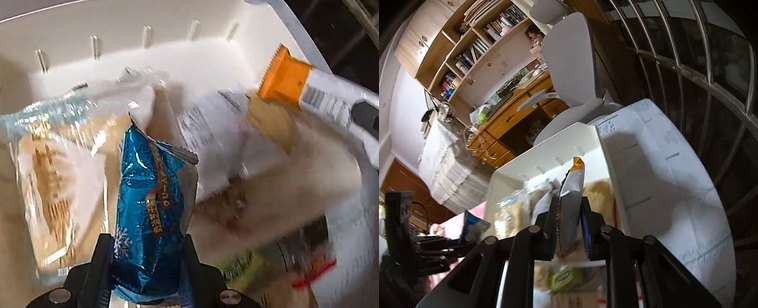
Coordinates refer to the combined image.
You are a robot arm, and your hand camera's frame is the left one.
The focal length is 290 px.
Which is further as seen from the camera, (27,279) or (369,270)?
(369,270)

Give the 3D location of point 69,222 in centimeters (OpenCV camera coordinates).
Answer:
(-7.9, 4.6, 17.5)

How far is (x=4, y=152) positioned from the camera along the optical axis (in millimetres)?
232

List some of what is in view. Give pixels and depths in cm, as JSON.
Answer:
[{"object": "glossy blue foil snack packet", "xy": [154, 210], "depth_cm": 9.5}, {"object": "rectangular plastic bin", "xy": [95, 25], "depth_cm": 25.3}]

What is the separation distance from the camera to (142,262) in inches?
3.61

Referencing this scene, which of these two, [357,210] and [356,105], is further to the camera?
[357,210]

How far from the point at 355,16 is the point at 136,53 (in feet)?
1.42

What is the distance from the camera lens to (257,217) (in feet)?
0.89

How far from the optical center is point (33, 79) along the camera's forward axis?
270 mm

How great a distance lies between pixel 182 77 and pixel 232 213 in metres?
0.16

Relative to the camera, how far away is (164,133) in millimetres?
233

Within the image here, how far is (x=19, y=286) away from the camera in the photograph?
16.7 centimetres

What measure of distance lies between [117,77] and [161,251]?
24.5 centimetres

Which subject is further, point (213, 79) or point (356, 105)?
point (213, 79)

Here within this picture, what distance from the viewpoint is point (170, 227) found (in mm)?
97

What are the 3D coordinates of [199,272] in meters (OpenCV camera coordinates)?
(0.004, 0.038, 0.087)

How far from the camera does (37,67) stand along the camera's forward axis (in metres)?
0.27
